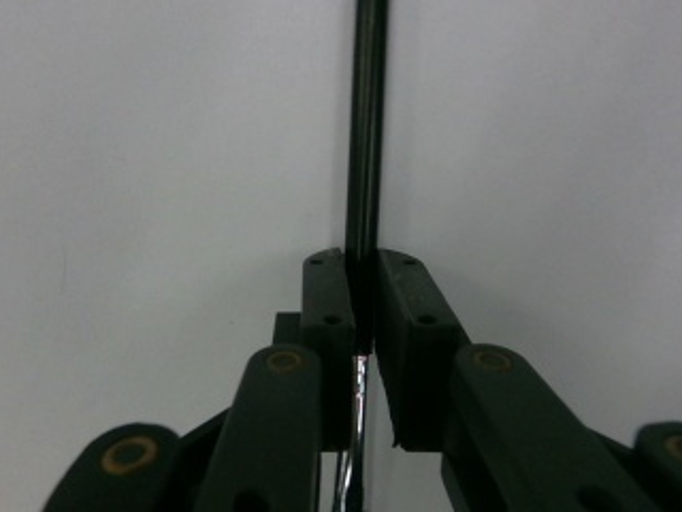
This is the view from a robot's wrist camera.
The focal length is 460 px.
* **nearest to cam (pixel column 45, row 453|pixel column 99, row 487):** Pixel column 99, row 487
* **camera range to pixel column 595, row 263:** 11.2 cm
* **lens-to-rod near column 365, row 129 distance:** 10.4 cm
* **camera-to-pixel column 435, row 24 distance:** 10.3 cm
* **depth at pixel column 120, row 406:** 11.4 cm
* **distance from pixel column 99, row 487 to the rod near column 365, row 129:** 8.4 cm
